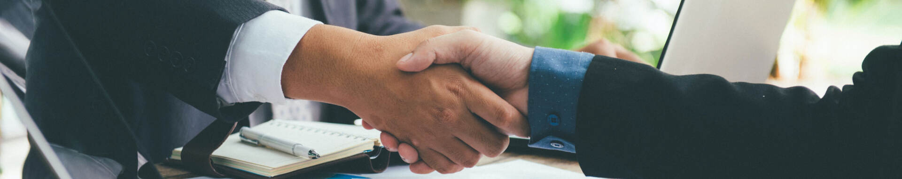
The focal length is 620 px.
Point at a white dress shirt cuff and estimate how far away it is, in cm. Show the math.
Pixel: (260, 57)
Edges: (229, 104), (290, 13)
Span in pixels = √((290 - 229)² + (104 - 13)²) = 110 px
Physical span ≈ 10.0 cm
Depth = focal length · physical span / span in pixels = 620 · 10.0 / 110 = 56.4 cm
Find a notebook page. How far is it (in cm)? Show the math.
Pixel: (289, 133)
Edges: (213, 153), (372, 140)
Span in pixels = √((372 - 213)² + (153 - 140)²) = 160 px
Physical span ≈ 16.1 cm
Depth = focal length · physical span / span in pixels = 620 · 16.1 / 160 = 62.4 cm
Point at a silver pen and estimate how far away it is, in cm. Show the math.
Pixel: (277, 143)
Edges: (239, 132), (318, 156)
Span in pixels = √((318 - 239)² + (156 - 132)²) = 83 px
Physical span ≈ 8.2 cm
Depth = focal length · physical span / span in pixels = 620 · 8.2 / 83 = 61.3 cm
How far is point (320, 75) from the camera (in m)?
0.581
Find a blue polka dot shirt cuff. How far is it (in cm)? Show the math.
Pixel: (555, 97)
Edges: (550, 148), (560, 50)
Span in pixels = √((560 - 550)² + (148 - 50)²) = 99 px
Physical span ≈ 9.0 cm
Depth = focal length · physical span / span in pixels = 620 · 9.0 / 99 = 56.4 cm
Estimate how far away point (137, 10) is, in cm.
53.0
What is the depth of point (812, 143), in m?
0.478
